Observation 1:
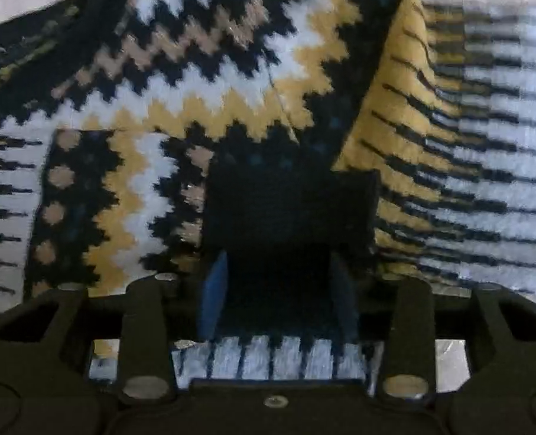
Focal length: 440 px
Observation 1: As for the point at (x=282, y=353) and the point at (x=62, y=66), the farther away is the point at (x=62, y=66).
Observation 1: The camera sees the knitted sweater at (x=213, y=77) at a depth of 147 millimetres.
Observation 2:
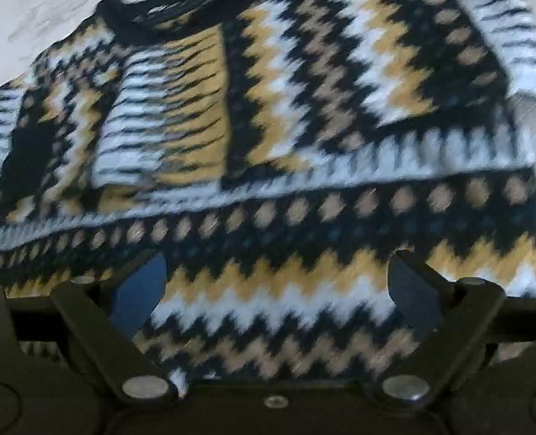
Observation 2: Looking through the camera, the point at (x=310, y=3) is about 236 millimetres away.
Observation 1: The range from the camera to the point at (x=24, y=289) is 144 millimetres.
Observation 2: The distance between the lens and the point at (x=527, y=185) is 159 millimetres.
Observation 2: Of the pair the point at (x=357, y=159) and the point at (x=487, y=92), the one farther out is the point at (x=357, y=159).
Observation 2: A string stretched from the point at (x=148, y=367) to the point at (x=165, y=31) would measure 291 millimetres.
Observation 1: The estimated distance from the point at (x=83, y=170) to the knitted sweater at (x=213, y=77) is 58 millimetres.
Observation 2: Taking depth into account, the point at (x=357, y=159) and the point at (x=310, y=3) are 108 millimetres apart.
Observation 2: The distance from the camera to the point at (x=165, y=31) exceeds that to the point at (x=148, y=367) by 235 millimetres.
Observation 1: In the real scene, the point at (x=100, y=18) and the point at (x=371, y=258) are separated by 139 millimetres, point to point.
